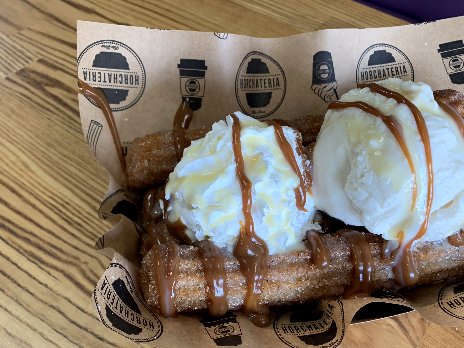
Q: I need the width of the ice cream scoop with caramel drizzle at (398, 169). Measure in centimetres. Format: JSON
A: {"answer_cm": 6.4}
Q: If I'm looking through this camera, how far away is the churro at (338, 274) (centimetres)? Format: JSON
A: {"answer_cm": 16.5}
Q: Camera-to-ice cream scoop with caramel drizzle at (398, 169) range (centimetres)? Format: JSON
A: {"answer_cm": 15.0}
